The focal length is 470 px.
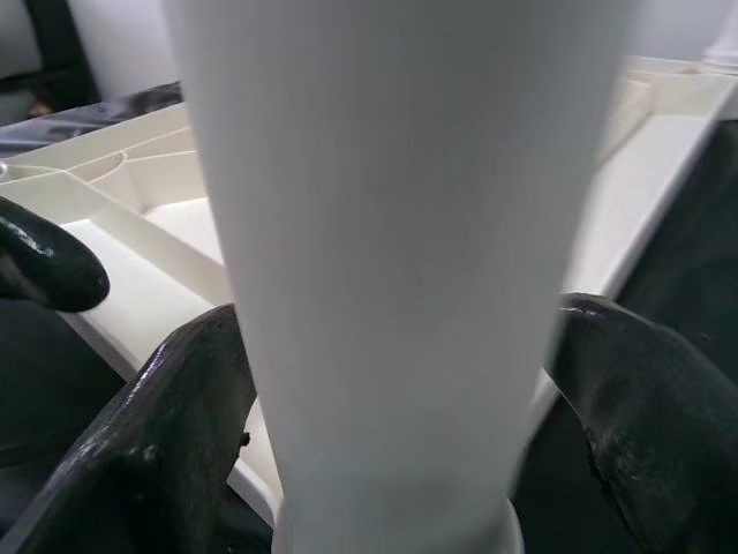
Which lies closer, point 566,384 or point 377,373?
point 377,373

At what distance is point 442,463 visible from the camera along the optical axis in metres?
0.064

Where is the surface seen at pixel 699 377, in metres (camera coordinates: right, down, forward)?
(0.044, 0.014, 0.062)

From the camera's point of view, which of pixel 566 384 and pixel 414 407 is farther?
pixel 566 384

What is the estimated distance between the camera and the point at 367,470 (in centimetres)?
6.4

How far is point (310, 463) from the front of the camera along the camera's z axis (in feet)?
0.225

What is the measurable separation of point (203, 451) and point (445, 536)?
0.040 meters

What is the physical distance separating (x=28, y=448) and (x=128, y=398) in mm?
163

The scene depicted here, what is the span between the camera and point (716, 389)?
0.197 ft

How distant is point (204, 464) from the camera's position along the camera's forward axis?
0.064 metres

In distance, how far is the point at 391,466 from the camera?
0.207ft

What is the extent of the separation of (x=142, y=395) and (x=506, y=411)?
5.0 cm

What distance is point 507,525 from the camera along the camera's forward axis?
8.3 centimetres

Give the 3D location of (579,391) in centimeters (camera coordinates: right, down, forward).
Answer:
(3.6, 2.0, 7.9)

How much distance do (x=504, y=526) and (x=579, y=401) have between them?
2.6cm

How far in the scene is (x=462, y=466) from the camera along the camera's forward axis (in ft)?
0.216

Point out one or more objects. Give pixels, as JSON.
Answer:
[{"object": "leg", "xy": [391, 231]}]
